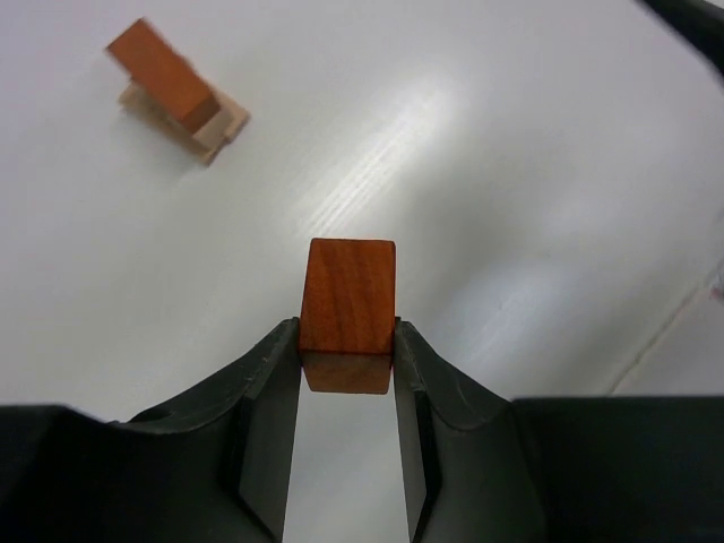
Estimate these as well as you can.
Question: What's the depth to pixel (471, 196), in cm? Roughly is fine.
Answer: 36cm

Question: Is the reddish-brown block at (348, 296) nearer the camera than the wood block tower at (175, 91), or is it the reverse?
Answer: the reddish-brown block

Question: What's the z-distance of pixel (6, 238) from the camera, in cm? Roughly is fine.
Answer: 32cm

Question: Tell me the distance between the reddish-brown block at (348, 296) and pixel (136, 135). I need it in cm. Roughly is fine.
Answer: 28cm

